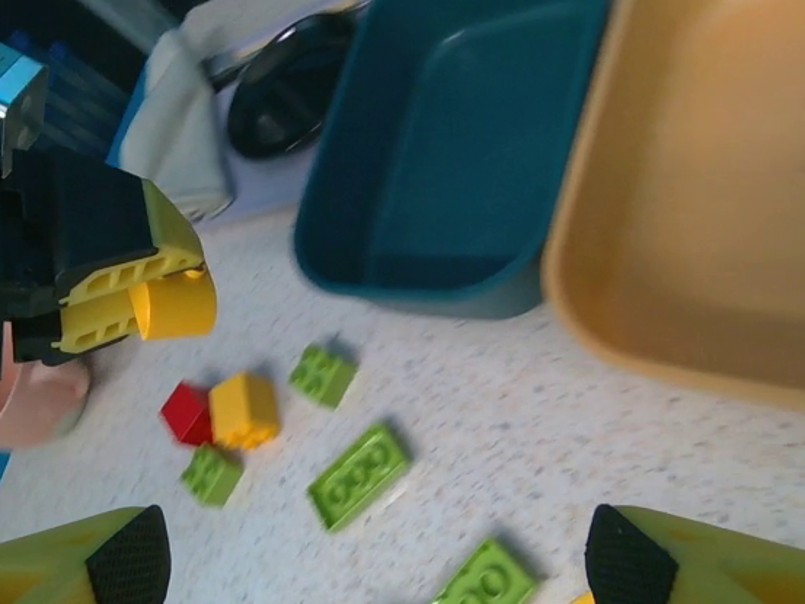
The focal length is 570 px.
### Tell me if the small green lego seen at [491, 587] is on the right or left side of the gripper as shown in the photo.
Right

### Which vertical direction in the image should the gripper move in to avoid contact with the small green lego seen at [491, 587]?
Up

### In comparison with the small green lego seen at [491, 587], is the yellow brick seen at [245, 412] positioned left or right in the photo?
Left

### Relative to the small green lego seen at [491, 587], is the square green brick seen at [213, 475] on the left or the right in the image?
Left

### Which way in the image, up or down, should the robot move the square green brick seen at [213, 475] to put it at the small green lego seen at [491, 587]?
Down

